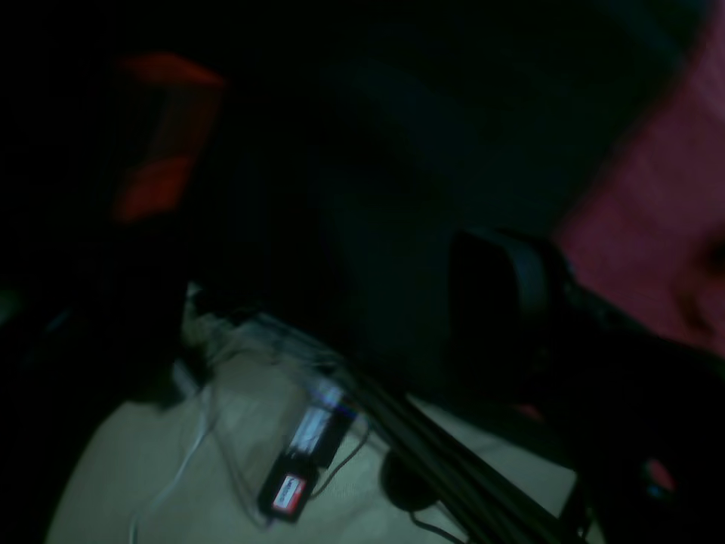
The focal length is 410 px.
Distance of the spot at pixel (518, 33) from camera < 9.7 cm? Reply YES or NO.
NO.
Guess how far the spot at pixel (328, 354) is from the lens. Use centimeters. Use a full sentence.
The estimated depth of the spot at pixel (328, 354) from the camera is 20.1 cm.
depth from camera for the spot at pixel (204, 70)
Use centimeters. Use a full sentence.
The z-distance from the camera to the spot at pixel (204, 70) is 16.6 cm.
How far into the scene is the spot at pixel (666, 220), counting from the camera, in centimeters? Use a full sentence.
In camera coordinates, the spot at pixel (666, 220) has a depth of 27.1 cm.
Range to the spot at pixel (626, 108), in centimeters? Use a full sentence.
The camera is separated from the spot at pixel (626, 108) by 25.3 cm.
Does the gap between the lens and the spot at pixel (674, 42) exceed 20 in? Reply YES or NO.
NO.
